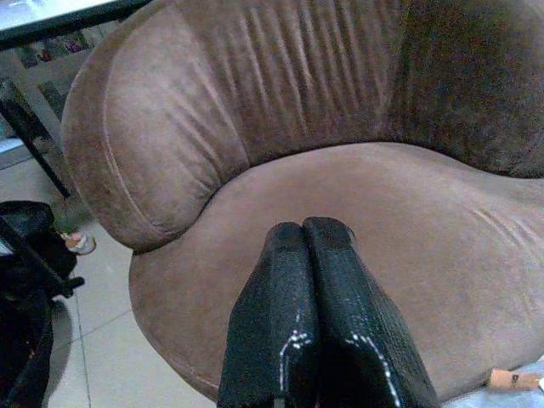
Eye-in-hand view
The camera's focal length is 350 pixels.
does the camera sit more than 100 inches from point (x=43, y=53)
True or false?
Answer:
False
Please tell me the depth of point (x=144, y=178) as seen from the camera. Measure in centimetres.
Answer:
56.7 centimetres
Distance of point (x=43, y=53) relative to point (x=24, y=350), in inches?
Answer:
41.4 inches
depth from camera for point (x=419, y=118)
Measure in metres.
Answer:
0.707 metres
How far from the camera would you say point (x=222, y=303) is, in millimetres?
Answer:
505 millimetres
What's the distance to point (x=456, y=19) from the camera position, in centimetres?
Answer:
60.1 centimetres
